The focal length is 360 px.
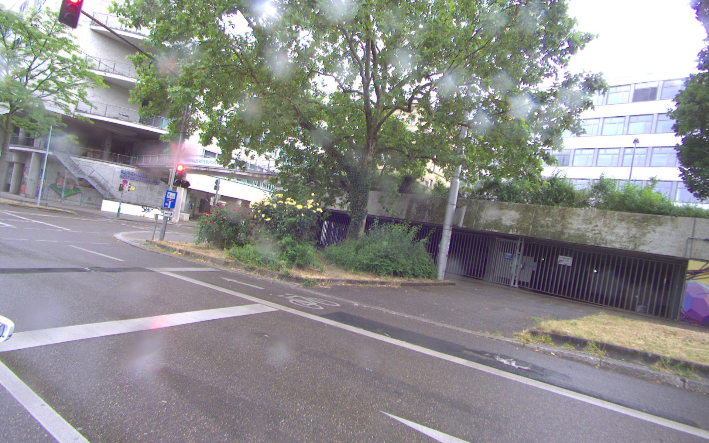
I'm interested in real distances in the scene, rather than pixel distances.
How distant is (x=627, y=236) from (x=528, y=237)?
3831mm

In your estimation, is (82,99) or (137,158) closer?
(82,99)

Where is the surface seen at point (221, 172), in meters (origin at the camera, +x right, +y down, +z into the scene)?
(-10.69, -4.51, 28.82)

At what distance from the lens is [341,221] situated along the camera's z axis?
1298 inches

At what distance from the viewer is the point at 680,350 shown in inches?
260

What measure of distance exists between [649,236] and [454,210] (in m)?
7.84

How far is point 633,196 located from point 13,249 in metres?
21.5

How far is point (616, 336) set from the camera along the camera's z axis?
719cm

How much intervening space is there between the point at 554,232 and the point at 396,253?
28.5 feet

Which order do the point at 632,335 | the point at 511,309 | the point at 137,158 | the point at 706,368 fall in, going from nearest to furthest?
the point at 706,368 → the point at 632,335 → the point at 511,309 → the point at 137,158

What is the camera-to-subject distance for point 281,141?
2149cm

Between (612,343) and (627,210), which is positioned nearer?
(612,343)

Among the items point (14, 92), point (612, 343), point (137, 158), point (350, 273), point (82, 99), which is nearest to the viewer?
point (612, 343)

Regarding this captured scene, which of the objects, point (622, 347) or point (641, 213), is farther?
point (641, 213)

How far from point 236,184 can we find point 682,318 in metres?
40.0

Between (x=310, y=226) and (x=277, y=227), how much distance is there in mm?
1076

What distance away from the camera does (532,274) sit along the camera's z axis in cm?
1816

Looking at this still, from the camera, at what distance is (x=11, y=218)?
1756 centimetres

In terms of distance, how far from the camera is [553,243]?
60.8 feet

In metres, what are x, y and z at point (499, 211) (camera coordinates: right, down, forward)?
(7.32, -0.98, 18.61)

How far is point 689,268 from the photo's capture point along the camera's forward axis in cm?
1381

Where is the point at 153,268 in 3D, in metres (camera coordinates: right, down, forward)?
(-5.02, 0.88, 9.05)

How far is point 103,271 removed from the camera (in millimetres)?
7655
